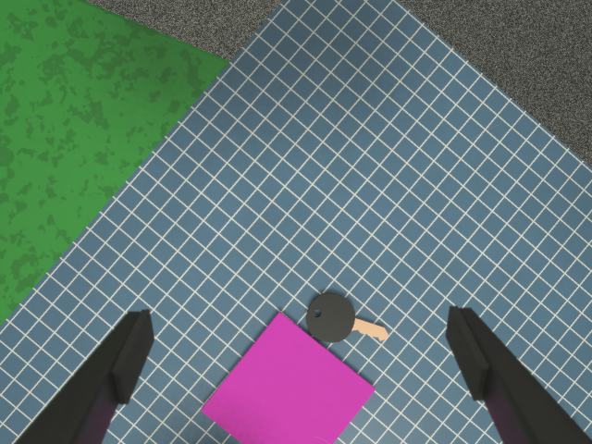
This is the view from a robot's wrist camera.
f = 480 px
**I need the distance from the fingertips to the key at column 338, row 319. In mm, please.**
114 mm

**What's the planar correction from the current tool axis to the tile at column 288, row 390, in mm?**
5 mm to the left and 98 mm down

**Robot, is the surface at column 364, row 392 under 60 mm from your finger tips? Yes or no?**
No

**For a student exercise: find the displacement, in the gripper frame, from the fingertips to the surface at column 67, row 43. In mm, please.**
119 mm to the left, 64 mm up and 151 mm forward

